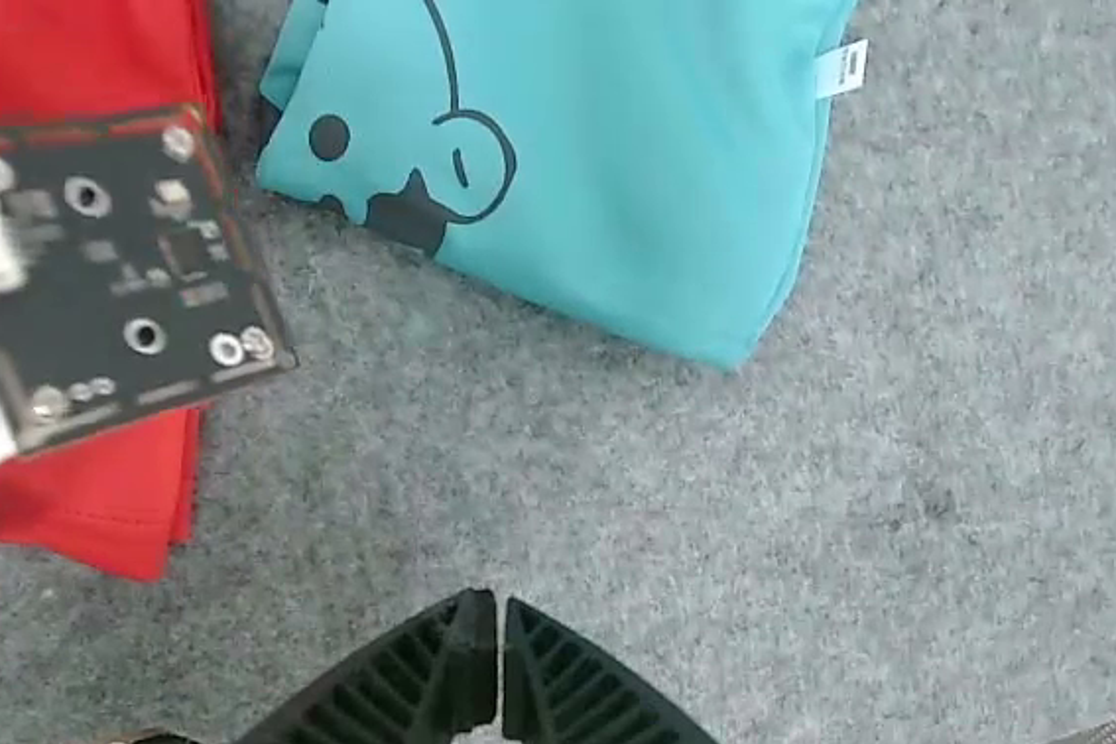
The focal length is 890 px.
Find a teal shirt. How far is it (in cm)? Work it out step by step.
Pixel: (579, 140)
Edge pixels: (260, 185), (817, 185)
Size in the image = 817 - 260 = 557 px
Real size: about 15.2 cm
Distance from the camera = focal length * real size / size in the image = 890 * 15.2 / 557 = 24.3 cm
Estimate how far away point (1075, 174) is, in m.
0.317
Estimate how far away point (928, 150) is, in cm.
30.0
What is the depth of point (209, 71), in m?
0.232
